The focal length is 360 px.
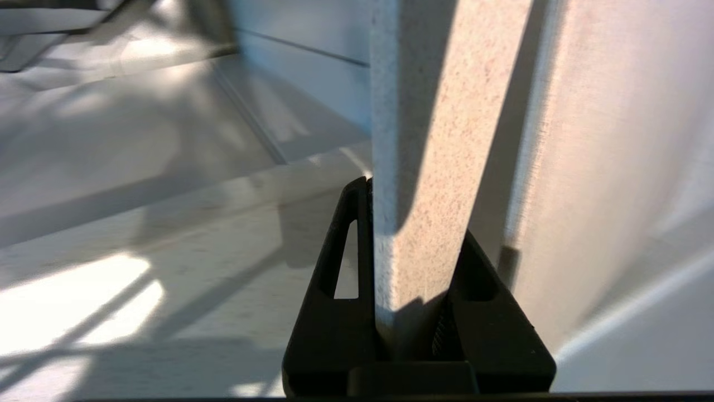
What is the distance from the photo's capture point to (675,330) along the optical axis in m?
0.284

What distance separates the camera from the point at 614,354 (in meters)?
0.276

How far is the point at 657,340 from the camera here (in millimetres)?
279
